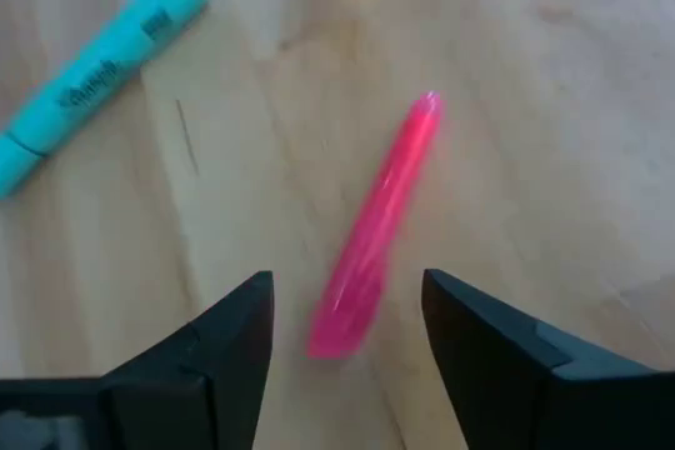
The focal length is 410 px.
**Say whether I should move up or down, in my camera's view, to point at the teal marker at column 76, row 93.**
Nudge it up.

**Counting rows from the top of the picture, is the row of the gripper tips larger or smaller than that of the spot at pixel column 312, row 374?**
The row number is smaller for the gripper tips.

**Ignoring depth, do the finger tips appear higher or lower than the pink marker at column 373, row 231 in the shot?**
The finger tips are lower in the shot.

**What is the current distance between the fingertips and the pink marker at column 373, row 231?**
roughly 2.3 centimetres

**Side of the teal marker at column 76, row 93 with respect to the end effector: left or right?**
Pretty sure it's left.

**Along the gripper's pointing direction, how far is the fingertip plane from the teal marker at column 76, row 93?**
6.9 centimetres from the fingertips.

